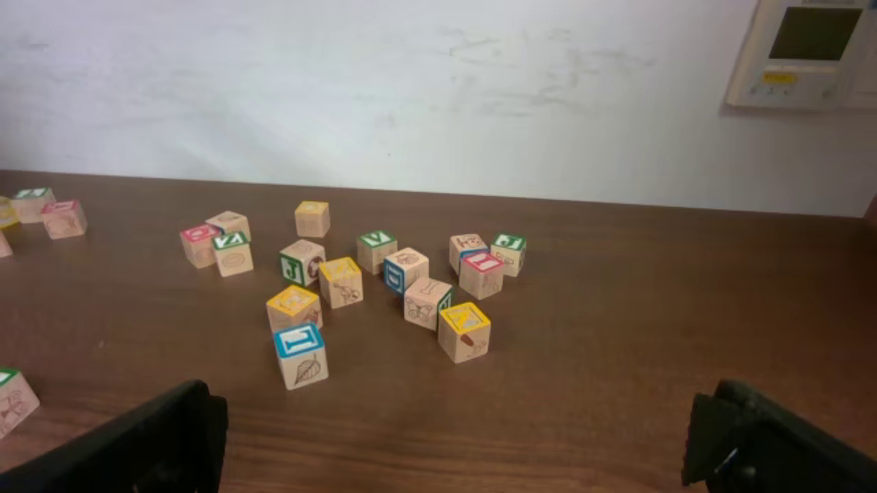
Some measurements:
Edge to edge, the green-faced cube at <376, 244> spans 0.036 m.
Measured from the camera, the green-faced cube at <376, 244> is 0.434 m away.
